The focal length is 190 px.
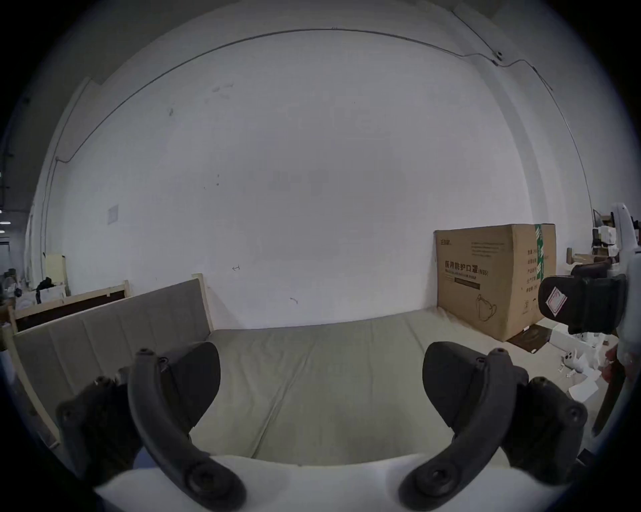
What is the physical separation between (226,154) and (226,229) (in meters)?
0.501

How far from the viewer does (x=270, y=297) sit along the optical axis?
1.094m

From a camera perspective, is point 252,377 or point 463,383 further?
point 252,377

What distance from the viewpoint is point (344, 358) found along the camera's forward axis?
700 millimetres

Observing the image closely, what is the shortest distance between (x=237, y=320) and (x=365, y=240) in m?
0.940

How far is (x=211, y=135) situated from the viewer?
1.009 meters

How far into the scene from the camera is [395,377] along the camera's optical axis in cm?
53.0

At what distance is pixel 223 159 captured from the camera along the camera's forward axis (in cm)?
102.7

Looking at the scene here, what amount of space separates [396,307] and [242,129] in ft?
5.059

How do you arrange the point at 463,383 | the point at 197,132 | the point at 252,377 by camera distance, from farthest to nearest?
the point at 197,132 > the point at 252,377 > the point at 463,383

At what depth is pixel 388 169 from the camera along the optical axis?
104.8cm

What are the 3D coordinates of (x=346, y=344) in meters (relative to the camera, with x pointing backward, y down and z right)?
(-0.814, 0.406, 0.116)

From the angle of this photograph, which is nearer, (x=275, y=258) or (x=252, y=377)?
(x=252, y=377)

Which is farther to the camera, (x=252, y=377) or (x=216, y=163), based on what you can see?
(x=216, y=163)

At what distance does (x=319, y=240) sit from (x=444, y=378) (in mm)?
1028

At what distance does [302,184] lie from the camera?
3.445 ft

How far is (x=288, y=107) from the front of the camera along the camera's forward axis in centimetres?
100.6

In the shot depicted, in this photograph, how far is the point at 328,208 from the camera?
3.487 feet

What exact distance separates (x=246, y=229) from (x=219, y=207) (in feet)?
0.794

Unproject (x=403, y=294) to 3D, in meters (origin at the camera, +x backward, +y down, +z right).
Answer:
(-1.104, 0.234, 0.517)

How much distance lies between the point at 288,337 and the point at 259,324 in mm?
263

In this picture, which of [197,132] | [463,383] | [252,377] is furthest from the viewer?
[197,132]

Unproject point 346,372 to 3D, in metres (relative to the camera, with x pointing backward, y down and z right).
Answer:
(-0.602, 0.420, 0.093)
